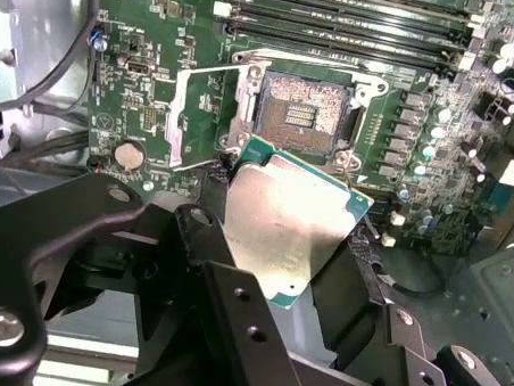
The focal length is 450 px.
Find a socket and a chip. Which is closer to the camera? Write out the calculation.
Socket: at (301, 107), depth ≈ 29.9 cm
Chip: at (290, 235), depth ≈ 14.7 cm
Comparison: 14.7 < 29.9
Answer: chip
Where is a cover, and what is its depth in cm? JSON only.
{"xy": [196, 116], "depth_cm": 30.9}
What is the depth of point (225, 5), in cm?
25.2
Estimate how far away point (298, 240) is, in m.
0.149
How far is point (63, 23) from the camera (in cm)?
28.9
